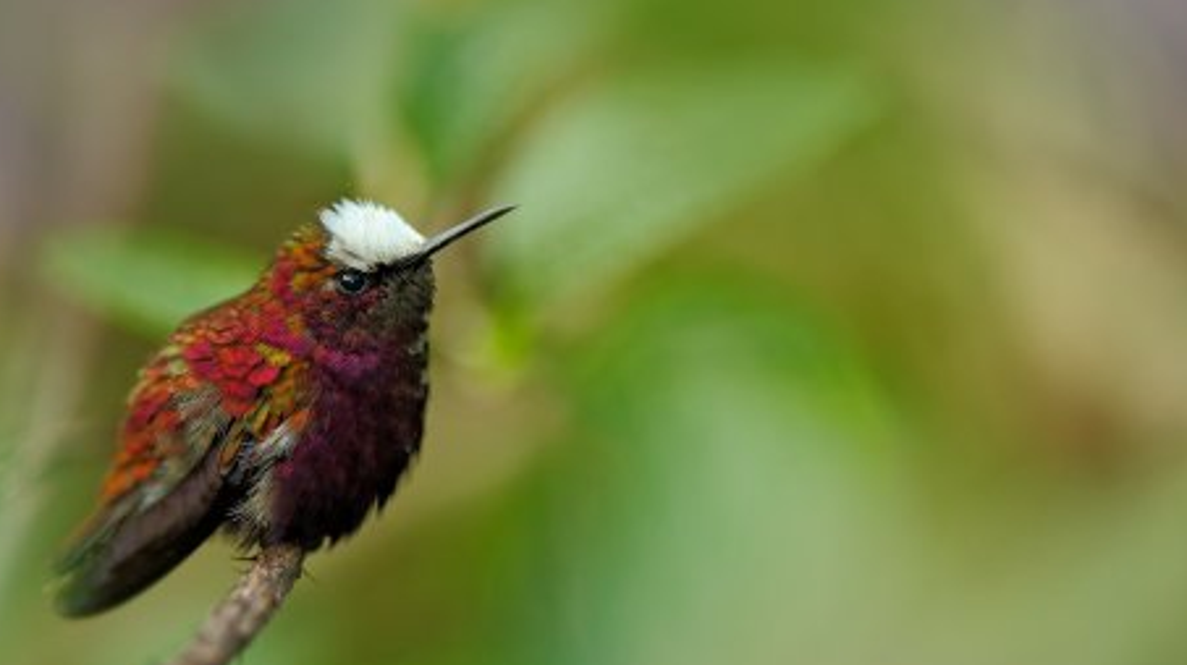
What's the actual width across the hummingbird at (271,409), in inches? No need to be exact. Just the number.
1
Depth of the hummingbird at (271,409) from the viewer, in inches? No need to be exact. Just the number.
11
